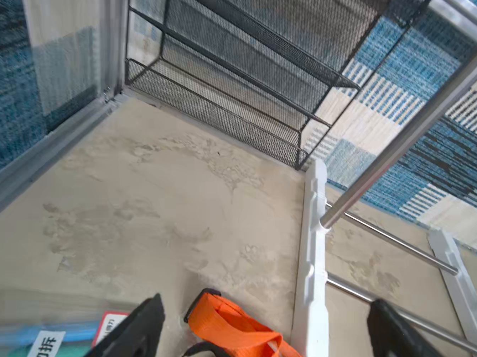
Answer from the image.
forward end effector travel left to the orange strap ... 9.6 centimetres.
the orange strap lateral position vs fingertips ... Left by 4.9 centimetres.
TCP vertical move in camera frame for the orange strap ... Down.
